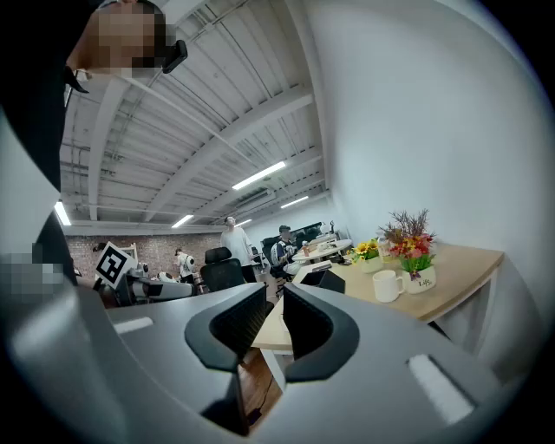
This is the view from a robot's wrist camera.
hey which is further back, the spot at pixel (305, 202) or the spot at pixel (286, 146)
Answer: spot at pixel (305, 202)
Determine the distance from the spot at pixel (305, 202) to the spot at pixel (216, 198). (in cm) Just the number.
Answer: 306
How much more distant than the spot at pixel (346, 282) is the spot at pixel (326, 154)? (in cm) Just the number.
Answer: 226
Find the depth of the spot at pixel (216, 198). (in cm) Just the number.
Answer: 404
Please tell me the depth of the spot at pixel (351, 183) as seen from the camera. (in cm) Just the number.
Answer: 215
What is the distance between the camera and the spot at pixel (303, 117)? (in cm) Just the number.
Answer: 205
